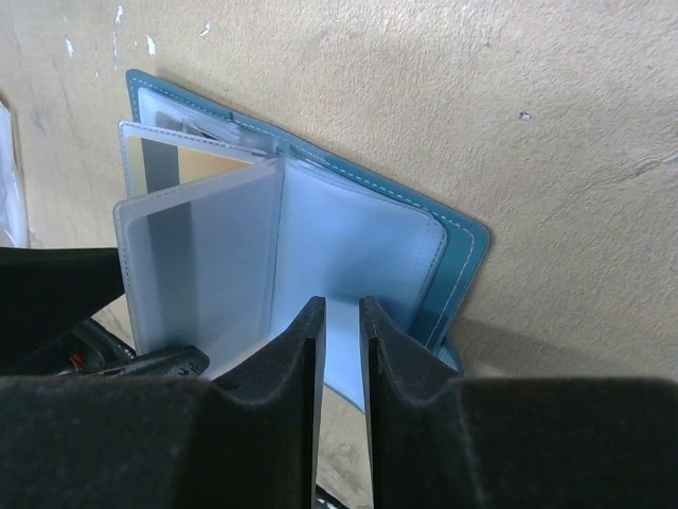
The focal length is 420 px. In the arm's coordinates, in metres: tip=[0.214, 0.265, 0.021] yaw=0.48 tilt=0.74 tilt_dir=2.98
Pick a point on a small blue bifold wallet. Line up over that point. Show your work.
Small blue bifold wallet: pixel (244, 222)
Spot straight below the gripper: (352, 297)
Offset right in the image ~ -0.030 m
Offset up in the image ~ 0.029 m
Image right, in the arm's axes = (cos(yaw), sin(yaw)) = (cos(0.48), sin(0.48)) = (0.887, 0.462)
Image up, in the arm's axes = (-sin(yaw), cos(yaw)) = (-0.462, 0.887)
Move = offset right * image right + offset up * image up = -0.030 * (0.887, 0.462) + 0.029 * (-0.462, 0.887) = (-0.040, 0.012) m
Target = tip + move = (0.214, 0.265) + (-0.040, 0.012) = (0.174, 0.277) m
Distance to move = sqrt((-0.040)**2 + 0.012**2) = 0.042 m
Already lined up (within 0.02 m)? 0.042 >= 0.02, so no
